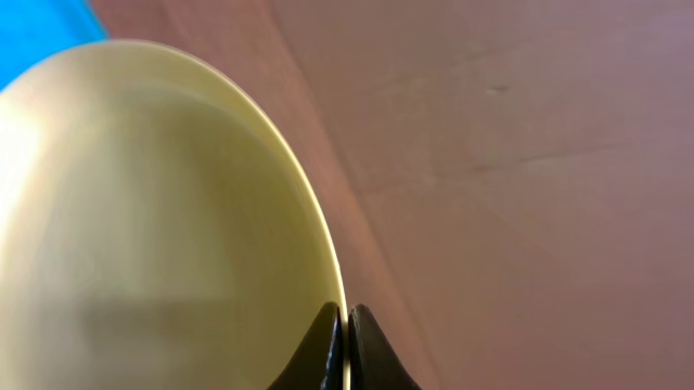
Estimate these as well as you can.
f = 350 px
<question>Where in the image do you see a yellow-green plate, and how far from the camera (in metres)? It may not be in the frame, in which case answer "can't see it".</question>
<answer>(163, 238), 0.124 m</answer>
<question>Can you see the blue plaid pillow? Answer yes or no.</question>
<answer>No</answer>
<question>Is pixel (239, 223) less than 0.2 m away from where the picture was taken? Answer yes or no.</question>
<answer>Yes</answer>
